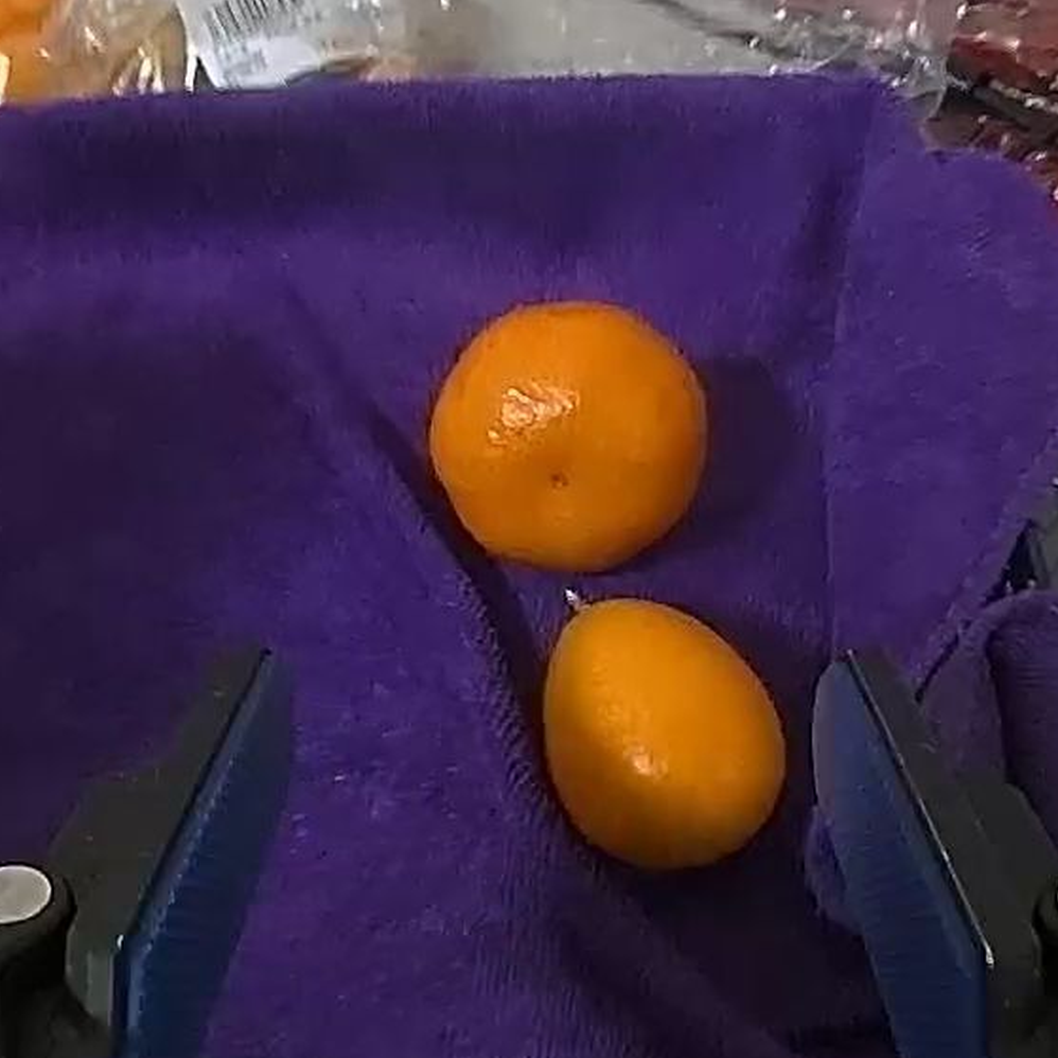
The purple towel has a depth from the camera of 225 millimetres.
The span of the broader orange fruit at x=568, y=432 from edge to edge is 43 millimetres.
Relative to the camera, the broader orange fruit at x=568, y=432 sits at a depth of 171 millimetres.
